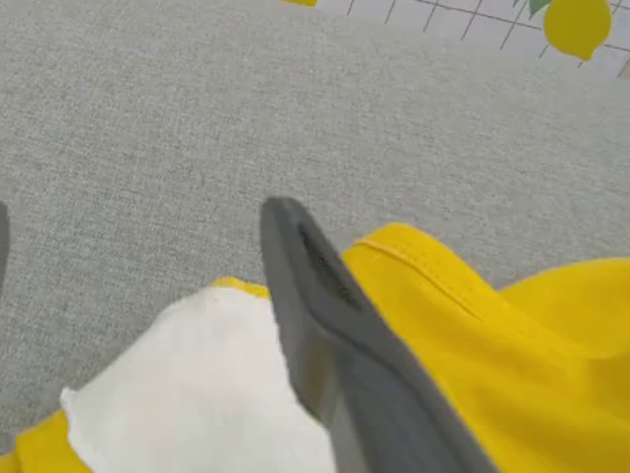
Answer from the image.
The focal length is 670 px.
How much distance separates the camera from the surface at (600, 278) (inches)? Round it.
The surface at (600, 278) sits about 10 in away.
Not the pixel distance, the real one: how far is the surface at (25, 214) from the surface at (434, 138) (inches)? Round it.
Best guess: 7 in.
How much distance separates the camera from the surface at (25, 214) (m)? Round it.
It's 0.20 m away.
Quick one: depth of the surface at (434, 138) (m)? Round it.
Estimated at 0.30 m.
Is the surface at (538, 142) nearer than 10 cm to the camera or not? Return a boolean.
False
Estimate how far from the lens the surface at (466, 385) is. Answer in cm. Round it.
Estimated at 19 cm.
